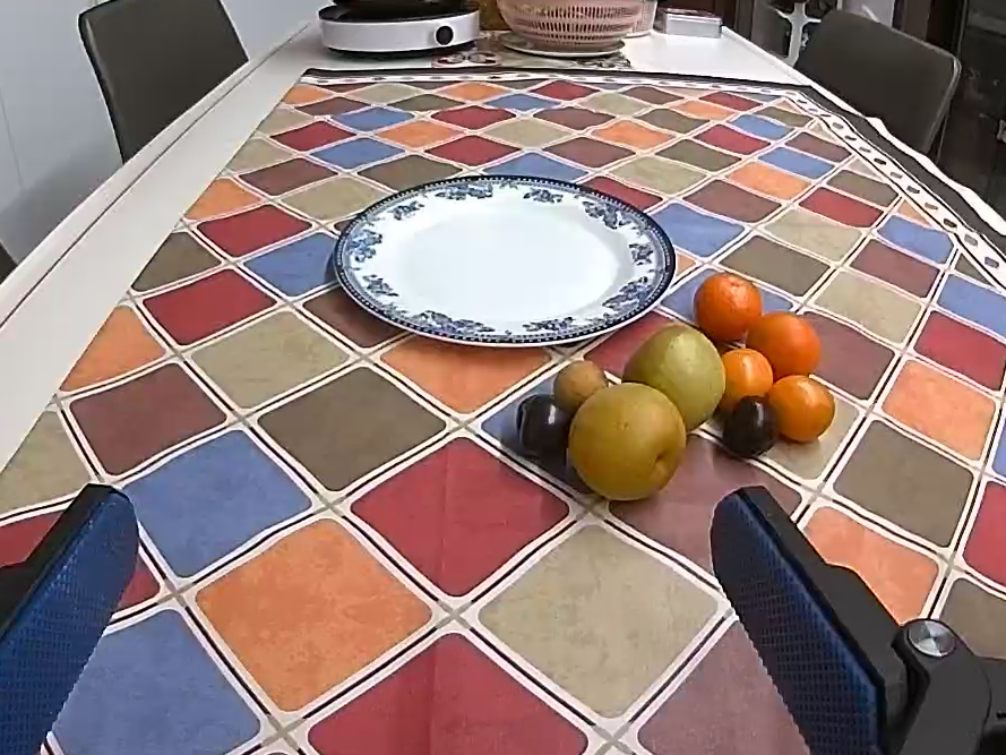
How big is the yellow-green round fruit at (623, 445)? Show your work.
True size: about 4.8 cm
Endpoints: (599, 494), (652, 389)
Size in the image = sqrt((652 - 599)^2 + (494 - 389)^2) = 118 px
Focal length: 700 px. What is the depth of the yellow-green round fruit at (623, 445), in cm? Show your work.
Depth = focal length * true size / size in the image = 700 * 4.8 / 118 = 28.5 cm
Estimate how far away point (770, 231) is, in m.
0.49
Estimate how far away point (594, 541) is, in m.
0.27
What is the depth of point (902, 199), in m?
0.55
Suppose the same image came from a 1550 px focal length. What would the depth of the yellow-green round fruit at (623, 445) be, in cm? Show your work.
Depth = focal length * true size / size in the image = 1550 * 4.8 / 118 = 63.1 cm
